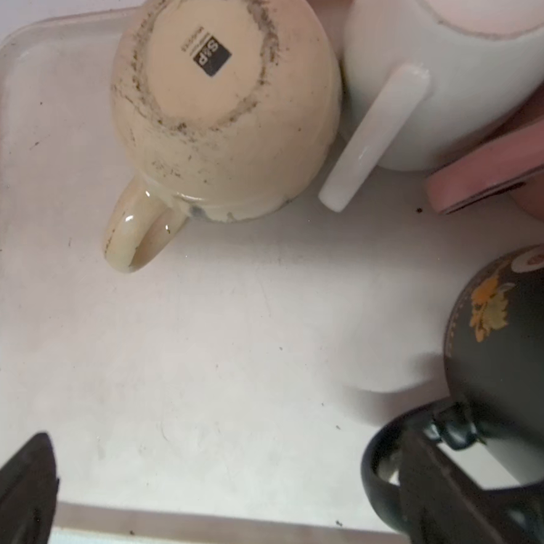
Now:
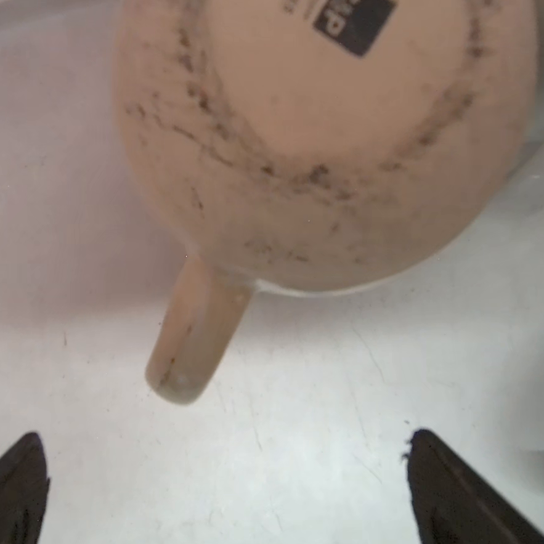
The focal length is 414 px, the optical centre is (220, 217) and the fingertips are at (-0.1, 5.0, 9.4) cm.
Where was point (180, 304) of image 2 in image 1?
[123, 200]
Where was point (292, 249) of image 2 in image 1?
[172, 168]
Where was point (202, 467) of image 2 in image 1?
[139, 348]
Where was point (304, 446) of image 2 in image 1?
[208, 350]
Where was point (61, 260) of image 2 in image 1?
[77, 190]
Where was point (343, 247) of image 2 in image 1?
[196, 171]
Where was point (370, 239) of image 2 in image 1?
[208, 168]
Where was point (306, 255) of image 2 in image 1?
[179, 173]
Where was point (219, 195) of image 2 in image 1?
[140, 133]
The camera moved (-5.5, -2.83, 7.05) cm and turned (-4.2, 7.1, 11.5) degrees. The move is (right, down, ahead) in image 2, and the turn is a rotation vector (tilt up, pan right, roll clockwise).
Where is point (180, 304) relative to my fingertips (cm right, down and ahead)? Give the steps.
Same point in image 1: (123, 200)
Lens distortion: small
With the camera's turn undone = (123, 200) rotated by (4.2, -7.1, -11.5) degrees = (62, 194)
Shift in x = 62 - 180 = -118 px
Pixels from centre = 62 - 220 = -158 px
Depth = (focal length * move right - pixels from centre * move ahead) / shift = (414 * (-5.5) - (-158) * 7.05) / (-118) = (-2277 - (-1113.9)) / (-118) = -1163.1 / (-118) = 9.9 cm
Right of the camera = (x - centre x) * depth / focal length = (180 - 220) * 9.9 / 414 = -1.0 cm
Down from the camera = (y - centre y) * depth / focal length = (304 - 217) * 9.9 / 414 = 2.1 cm
Offset = (right, down, depth) - fingertips = (-1.0, 2.1, 9.9) - (-0.1, 5.0, 9.4) = (-0.9, -2.9, 0.5) cm
Between the fingers? no
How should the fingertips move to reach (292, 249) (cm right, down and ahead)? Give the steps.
Same point in image 1: (172, 168)
Lens distortion: small
With the camera's turn undone = (172, 168) rotated by (4.2, -7.1, -11.5) degrees = (106, 152)
Shift in x = 106 - 292 = -186 px
Pixels from centre = 106 - 220 = -114 px
Depth = (focal length * move right - pixels from centre * move ahead) / shift = (414 * (-5.5) - (-114) * 7.05) / (-186) = (-2277 - (-803.7)) / (-186) = -1473.3 / (-186) = 7.9 cm
Right of the camera = (x - centre x) * depth / focal length = (292 - 220) * 7.9 / 414 = 1.4 cm
Down from the camera = (y - centre y) * depth / focal length = (249 - 217) * 7.9 / 414 = 0.6 cm
Offset = (right, down, depth) - fingertips = (1.4, 0.6, 7.9) - (-0.1, 5.0, 9.4) = (1.5, -4.4, -1.5) cm
Between the fingers? no
